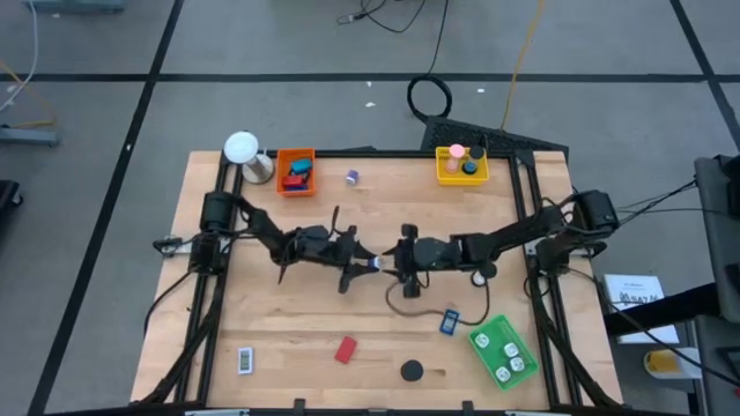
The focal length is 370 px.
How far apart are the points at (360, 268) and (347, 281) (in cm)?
5.7
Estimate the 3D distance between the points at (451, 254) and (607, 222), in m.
0.293
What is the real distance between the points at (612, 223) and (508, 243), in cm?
18.3
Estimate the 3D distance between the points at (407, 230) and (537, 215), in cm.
29.9
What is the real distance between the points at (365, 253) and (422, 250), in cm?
23.3
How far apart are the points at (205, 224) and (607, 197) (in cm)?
75.5
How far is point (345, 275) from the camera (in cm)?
91.4
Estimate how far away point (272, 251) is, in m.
0.894
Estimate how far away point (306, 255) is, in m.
0.936
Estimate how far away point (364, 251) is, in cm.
98.1
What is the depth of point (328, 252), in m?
0.939
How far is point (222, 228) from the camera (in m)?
0.711
